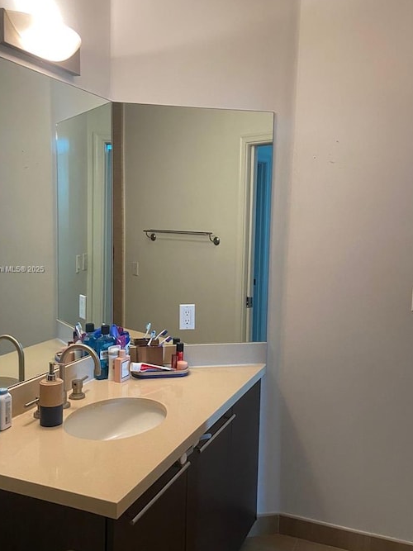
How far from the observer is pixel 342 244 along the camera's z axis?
215cm

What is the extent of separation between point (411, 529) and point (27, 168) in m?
2.13

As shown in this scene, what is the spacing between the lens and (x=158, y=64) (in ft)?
6.75

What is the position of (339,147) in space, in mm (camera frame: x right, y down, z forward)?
(560, -538, 2122)

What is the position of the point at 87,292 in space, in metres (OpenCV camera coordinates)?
(-0.48, 0.07, 2.04)

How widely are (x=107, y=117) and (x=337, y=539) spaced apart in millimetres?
2085

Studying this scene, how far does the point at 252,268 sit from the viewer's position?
2252mm

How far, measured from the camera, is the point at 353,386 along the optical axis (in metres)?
2.20

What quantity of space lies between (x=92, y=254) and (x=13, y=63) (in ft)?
2.54

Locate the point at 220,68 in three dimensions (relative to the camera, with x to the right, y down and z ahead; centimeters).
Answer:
(6, -87, 211)

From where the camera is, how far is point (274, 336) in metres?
2.28

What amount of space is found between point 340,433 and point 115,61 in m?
1.84

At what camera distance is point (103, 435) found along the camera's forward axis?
5.65 feet

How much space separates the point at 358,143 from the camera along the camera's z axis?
2.10m

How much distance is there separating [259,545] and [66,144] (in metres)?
1.91

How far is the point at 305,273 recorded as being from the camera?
7.27 feet

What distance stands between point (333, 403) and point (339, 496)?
0.42 m

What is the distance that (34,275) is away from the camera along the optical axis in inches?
67.7
